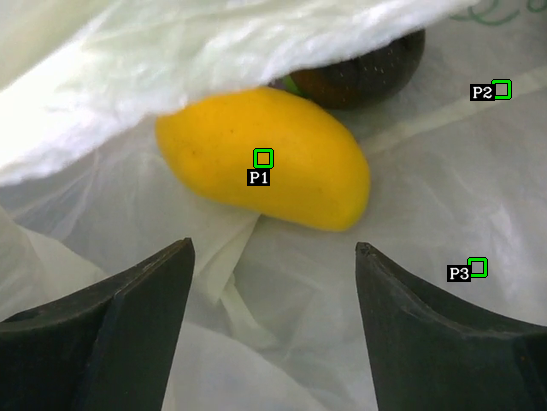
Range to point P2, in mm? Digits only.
173

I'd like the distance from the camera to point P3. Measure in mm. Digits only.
175

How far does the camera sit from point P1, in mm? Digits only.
166

